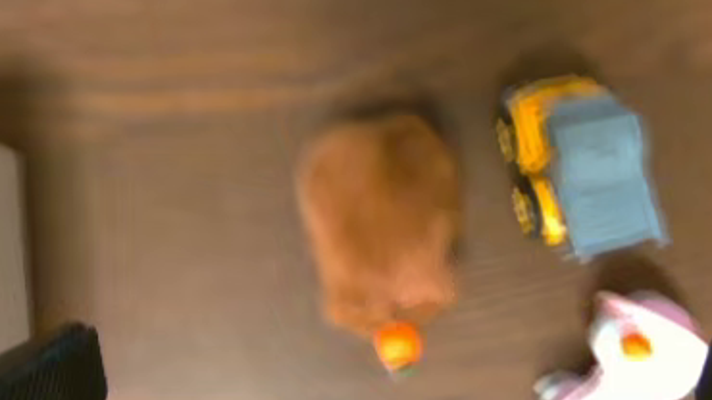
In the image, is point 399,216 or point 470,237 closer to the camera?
point 399,216

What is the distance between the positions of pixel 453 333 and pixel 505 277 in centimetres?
4.5

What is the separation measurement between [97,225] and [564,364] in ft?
0.93

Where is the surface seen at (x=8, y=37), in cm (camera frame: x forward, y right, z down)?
(40.0, -22.0, -10.4)

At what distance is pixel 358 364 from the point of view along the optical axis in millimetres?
363

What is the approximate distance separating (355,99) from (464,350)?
164 mm

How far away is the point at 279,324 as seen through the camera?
0.37 m

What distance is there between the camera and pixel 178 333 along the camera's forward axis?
1.210 ft

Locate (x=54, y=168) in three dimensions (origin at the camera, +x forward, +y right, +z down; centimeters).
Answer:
(38.6, -18.1, -2.0)

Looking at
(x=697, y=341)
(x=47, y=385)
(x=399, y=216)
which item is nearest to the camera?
(x=47, y=385)

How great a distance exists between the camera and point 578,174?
30.7cm

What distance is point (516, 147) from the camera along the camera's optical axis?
35.4cm

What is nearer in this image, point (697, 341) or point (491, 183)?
point (697, 341)

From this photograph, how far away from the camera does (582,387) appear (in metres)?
0.34

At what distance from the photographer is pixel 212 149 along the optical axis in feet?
1.26

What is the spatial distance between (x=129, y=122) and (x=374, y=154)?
0.18 m

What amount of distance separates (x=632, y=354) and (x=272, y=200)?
0.706 feet

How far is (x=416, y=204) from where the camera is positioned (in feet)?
0.97

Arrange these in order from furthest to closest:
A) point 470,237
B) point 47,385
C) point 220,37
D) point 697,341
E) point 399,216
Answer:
1. point 220,37
2. point 470,237
3. point 697,341
4. point 399,216
5. point 47,385

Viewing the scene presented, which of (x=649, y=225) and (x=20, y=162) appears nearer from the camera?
(x=649, y=225)

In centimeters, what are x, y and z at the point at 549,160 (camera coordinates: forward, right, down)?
(32.3, 10.2, -2.1)

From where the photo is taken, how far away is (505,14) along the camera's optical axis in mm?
395

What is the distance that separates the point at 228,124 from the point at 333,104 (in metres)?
0.07
